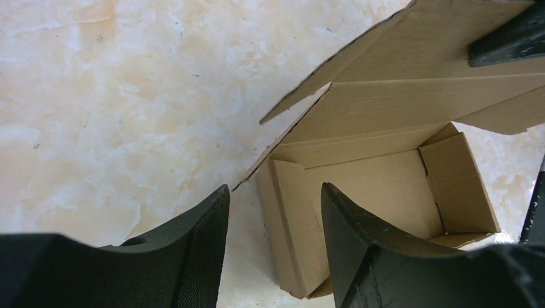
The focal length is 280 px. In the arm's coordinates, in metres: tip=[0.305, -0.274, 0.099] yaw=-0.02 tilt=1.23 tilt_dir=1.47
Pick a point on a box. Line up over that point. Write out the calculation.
Box: at (375, 141)
Going straight down, the gripper lands at: (252, 211)
Gap right in the image: about 0.091 m
Gap up in the image: about 0.053 m
Image right, in the arm's axes = (cos(yaw), sin(yaw)) = (cos(-0.02), sin(-0.02)) = (1.000, -0.020)
Image up, in the arm's axes = (-sin(yaw), cos(yaw)) = (0.020, 1.000)
Move = gap right * image right + gap up * image up = 0.091 * (1.000, -0.020) + 0.053 * (0.020, 1.000) = (0.092, 0.051) m
Target = tip + move = (0.305, -0.274) + (0.092, 0.051) = (0.397, -0.223) m
Distance to move = sqrt(0.092^2 + 0.051^2) = 0.105 m
Lined up to begin with (within 0.02 m)? 0.105 >= 0.02, so no
